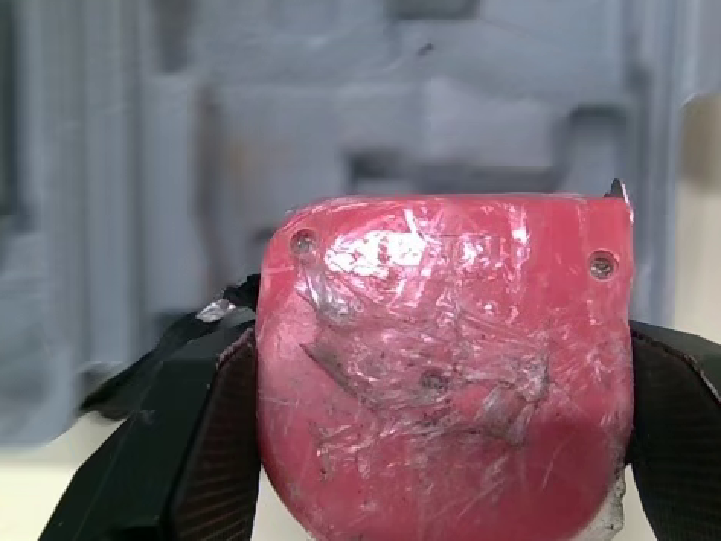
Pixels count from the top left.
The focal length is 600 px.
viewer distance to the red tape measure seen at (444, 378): 83 mm
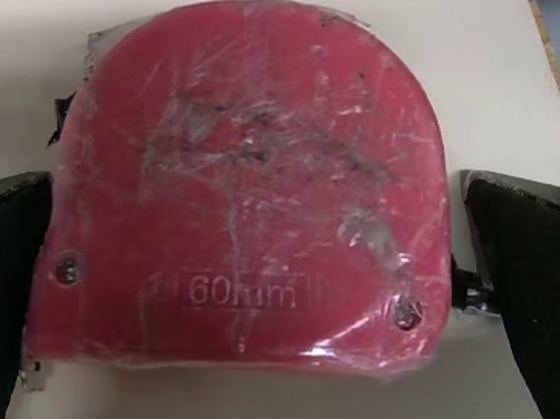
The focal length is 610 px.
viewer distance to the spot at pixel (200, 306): 78 mm
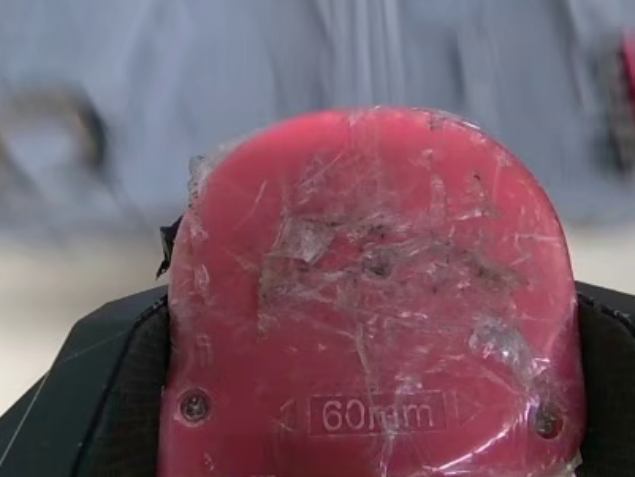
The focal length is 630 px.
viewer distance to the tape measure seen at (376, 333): 82 mm
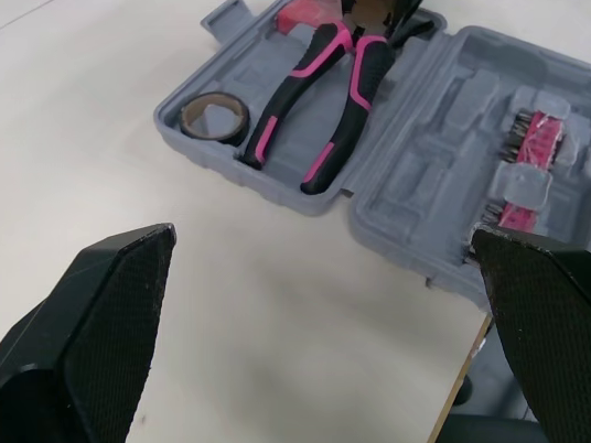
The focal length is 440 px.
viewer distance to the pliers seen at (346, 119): 244 mm
